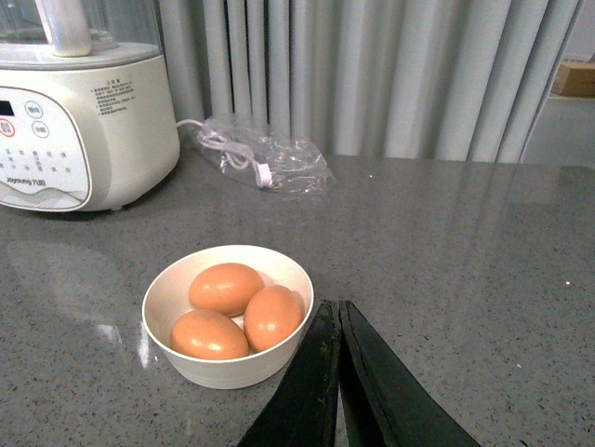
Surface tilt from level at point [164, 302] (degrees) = 71 degrees
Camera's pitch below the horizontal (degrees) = 30 degrees
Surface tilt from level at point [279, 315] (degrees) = 14 degrees
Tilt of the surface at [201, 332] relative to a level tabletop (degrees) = 13 degrees
